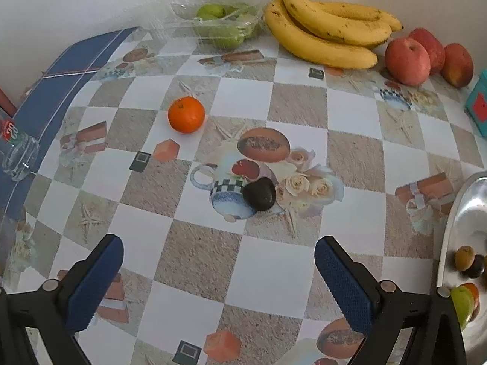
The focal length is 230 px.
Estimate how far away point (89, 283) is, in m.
0.070
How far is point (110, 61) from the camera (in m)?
0.374
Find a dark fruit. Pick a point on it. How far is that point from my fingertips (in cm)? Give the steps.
Where the fingertips would meet: at (216, 228), depth ≈ 13.1 cm
Dark fruit: at (260, 193), depth ≈ 18.7 cm
Ahead = object depth − fingertip depth = 18.7 − 13.1 = 5.6 cm
Right of the fingertips ≈ 3.6 cm
Down from the fingertips ≈ -1.4 cm
Straight-line distance = √(ahead² + right² + down²) = √(5.6² + 3.6² + (-1.4)²) = 6.8 cm
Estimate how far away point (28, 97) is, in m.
0.417
